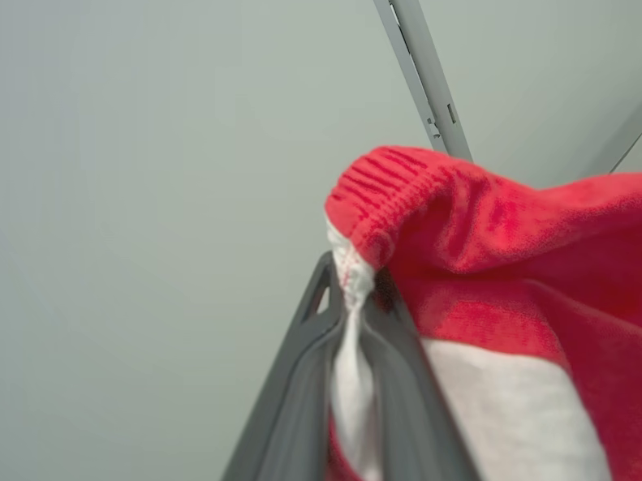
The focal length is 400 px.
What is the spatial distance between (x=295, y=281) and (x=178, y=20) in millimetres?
361

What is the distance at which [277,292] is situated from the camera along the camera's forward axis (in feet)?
1.913

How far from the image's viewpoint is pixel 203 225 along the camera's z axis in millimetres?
520

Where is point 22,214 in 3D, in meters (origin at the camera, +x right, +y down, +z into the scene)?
(-0.313, -0.027, 0.420)

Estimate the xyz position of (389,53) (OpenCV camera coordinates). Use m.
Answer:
(0.110, -0.294, 0.632)

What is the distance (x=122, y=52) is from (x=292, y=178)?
0.809 ft

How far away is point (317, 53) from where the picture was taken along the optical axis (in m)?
0.570

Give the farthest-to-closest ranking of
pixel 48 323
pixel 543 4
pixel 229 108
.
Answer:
pixel 543 4 → pixel 229 108 → pixel 48 323

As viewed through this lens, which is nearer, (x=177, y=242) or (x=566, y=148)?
(x=177, y=242)

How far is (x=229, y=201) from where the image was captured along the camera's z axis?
53.2 cm

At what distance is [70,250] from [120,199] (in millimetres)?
78

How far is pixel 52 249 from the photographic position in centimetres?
43.8

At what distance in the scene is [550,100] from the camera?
0.850 metres

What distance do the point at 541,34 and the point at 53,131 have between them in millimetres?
886

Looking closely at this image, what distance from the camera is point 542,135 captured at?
2.787 feet

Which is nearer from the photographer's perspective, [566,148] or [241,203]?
[241,203]

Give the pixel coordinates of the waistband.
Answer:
(388, 186)

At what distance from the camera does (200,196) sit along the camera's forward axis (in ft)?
1.685
